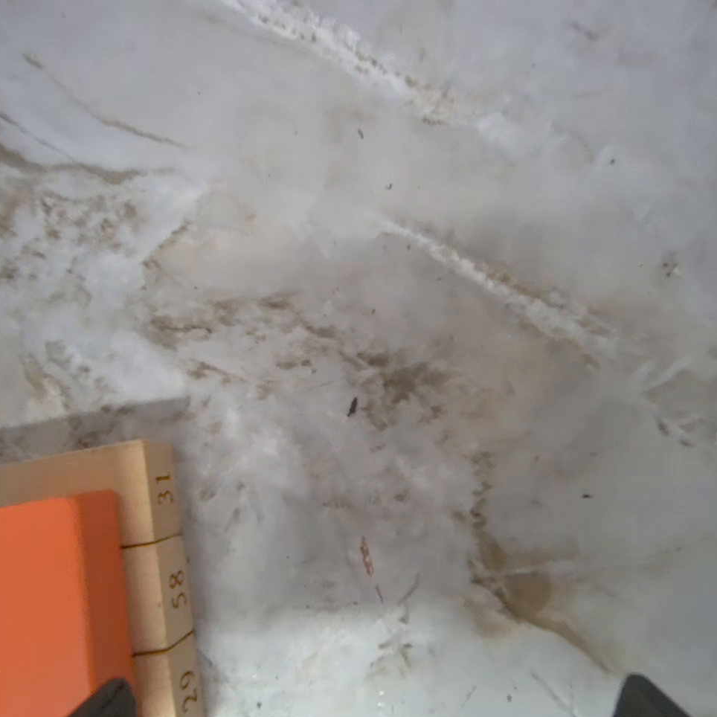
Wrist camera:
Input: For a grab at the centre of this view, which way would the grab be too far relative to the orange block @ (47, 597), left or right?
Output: right
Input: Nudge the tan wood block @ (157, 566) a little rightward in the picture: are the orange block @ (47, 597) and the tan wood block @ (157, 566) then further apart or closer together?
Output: further apart
